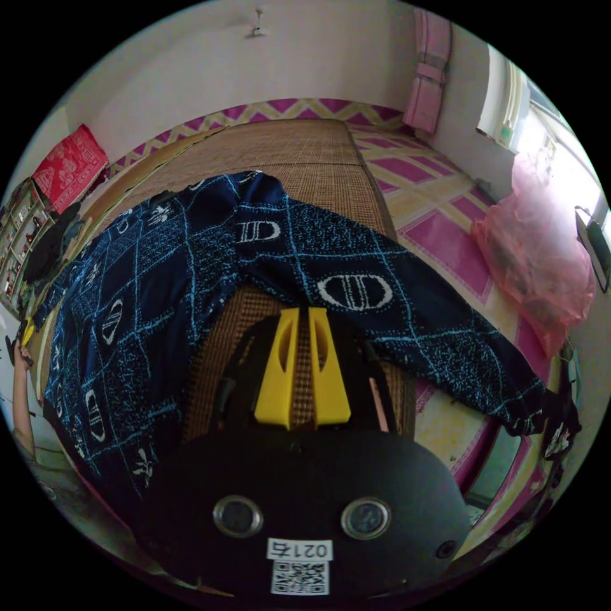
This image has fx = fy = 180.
Where in the image can you see the pink-and-yellow floor? (Use 'null' if it's out of view.)
x=439, y=235

